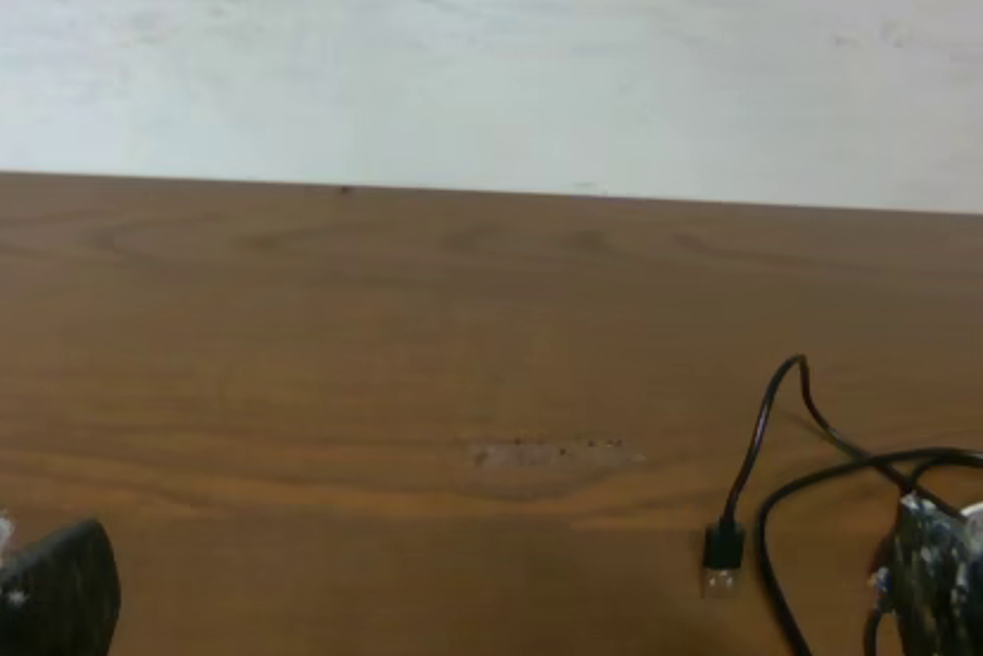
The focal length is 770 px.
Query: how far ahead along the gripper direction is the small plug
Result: About 18.3 centimeters.
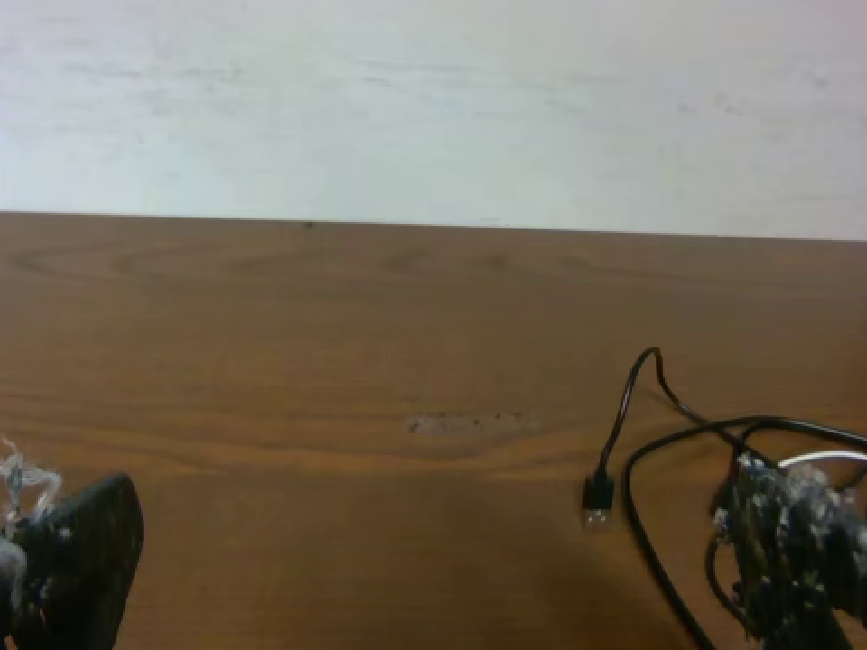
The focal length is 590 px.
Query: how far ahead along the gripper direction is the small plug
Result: About 18.3 centimeters.
